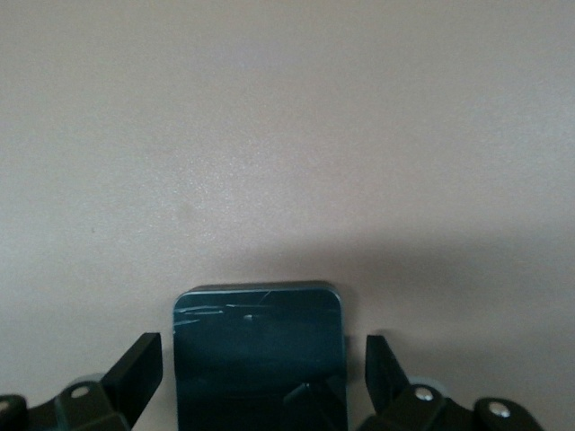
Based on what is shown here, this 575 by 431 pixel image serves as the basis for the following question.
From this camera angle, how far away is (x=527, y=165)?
6.04 inches

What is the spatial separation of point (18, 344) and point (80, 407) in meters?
0.10

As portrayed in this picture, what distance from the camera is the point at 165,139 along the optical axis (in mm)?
168

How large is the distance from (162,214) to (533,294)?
0.566 feet

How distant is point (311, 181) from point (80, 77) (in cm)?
12.8

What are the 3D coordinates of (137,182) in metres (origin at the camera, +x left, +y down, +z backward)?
(0.074, -0.017, -0.168)

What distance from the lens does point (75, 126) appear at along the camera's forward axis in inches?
6.78

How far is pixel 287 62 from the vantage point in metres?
0.16

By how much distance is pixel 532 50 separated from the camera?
6.10 inches

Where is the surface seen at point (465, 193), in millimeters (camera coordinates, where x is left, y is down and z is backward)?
(-79, -11, -155)

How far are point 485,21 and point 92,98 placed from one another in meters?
0.19

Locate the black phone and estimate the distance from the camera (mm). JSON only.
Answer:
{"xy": [259, 336], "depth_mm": 150}

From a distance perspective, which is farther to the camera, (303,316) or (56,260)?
(56,260)

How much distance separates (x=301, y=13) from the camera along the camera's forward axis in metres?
0.17

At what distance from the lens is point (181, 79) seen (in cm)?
16.8

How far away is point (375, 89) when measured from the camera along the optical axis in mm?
160

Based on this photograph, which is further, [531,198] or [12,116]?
[12,116]
